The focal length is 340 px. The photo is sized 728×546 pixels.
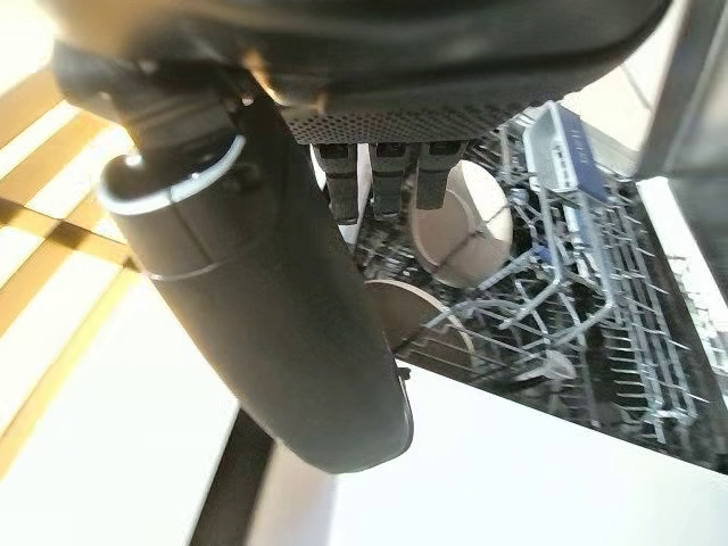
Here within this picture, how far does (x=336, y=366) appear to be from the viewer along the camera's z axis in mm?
78

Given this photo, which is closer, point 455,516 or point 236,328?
point 236,328

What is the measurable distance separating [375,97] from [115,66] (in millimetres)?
37

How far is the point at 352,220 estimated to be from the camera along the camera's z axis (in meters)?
0.143

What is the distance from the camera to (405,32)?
0.044 meters

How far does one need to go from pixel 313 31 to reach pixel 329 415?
0.078 m

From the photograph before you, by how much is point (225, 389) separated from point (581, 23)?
17.5cm

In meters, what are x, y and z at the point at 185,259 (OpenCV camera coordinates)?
(-0.029, -0.004, 0.056)

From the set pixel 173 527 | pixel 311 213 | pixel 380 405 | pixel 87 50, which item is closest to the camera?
pixel 87 50

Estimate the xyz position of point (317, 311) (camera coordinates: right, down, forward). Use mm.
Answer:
(-9, 6, 69)

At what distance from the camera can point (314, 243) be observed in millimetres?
65

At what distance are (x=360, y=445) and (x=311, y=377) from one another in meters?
0.034

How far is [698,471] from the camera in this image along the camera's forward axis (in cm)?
30.4

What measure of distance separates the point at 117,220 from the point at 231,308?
22 mm

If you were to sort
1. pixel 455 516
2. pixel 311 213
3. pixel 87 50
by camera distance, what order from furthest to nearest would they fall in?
pixel 455 516, pixel 311 213, pixel 87 50

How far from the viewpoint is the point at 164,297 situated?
0.063m

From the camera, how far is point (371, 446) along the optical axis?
9.9 centimetres

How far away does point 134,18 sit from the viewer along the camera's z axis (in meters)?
0.039

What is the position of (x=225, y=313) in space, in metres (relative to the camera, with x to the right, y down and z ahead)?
(-0.025, 0.006, 0.062)

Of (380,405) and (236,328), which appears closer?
(236,328)

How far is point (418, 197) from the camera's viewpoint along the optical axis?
0.144 metres

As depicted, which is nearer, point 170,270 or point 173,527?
point 170,270
